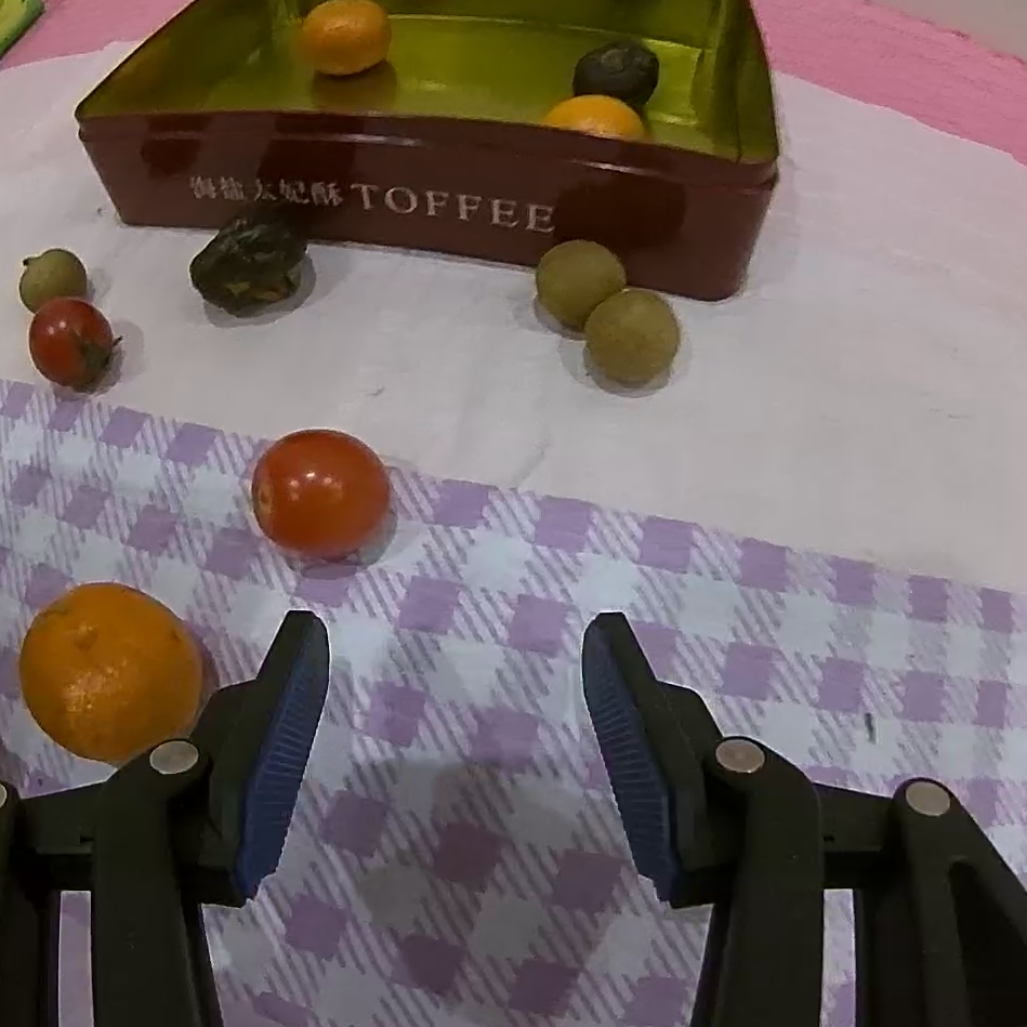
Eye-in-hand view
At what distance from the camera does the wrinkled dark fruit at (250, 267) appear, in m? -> Maybe 0.178 m.
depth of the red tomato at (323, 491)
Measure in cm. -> The red tomato at (323, 491) sits about 13.8 cm away.
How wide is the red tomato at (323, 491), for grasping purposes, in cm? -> I'd say 3.1 cm.
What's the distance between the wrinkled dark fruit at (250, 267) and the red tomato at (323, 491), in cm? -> Roughly 7.9 cm in a straight line.
